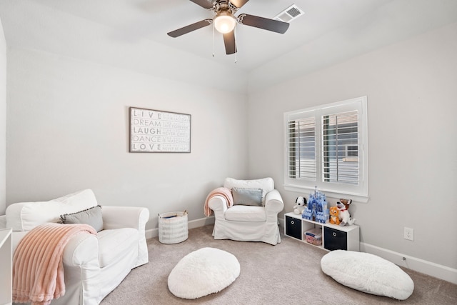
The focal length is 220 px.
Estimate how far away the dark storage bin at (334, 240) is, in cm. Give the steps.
Edges: (330, 227), (330, 250)
Real size ~ 27.3 cm
Size in pixels = 250 - 227 = 23 px
Distance from the camera = focal length * real size / size in pixels = 220 * 27.3 / 23 = 261.1 cm
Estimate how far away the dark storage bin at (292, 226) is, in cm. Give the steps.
Edges: (285, 216), (300, 239)
Real size ~ 39.6 cm
Size in pixels = sqrt((300 - 285)**2 + (239 - 216)**2) = 27 px
Distance from the camera = focal length * real size / size in pixels = 220 * 39.6 / 27 = 322.7 cm
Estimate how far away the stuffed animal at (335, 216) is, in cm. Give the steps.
Edges: (335, 206), (335, 224)
Real size ~ 22.4 cm
Size in pixels = 224 - 206 = 18 px
Distance from the camera = focal length * real size / size in pixels = 220 * 22.4 / 18 = 273.8 cm
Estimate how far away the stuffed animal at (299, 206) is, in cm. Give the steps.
Edges: (303, 196), (297, 214)
Real size ~ 27.0 cm
Size in pixels = sqrt((303 - 297)**2 + (214 - 196)**2) = 19 px
Distance from the camera = focal length * real size / size in pixels = 220 * 27.0 / 19 = 312.6 cm
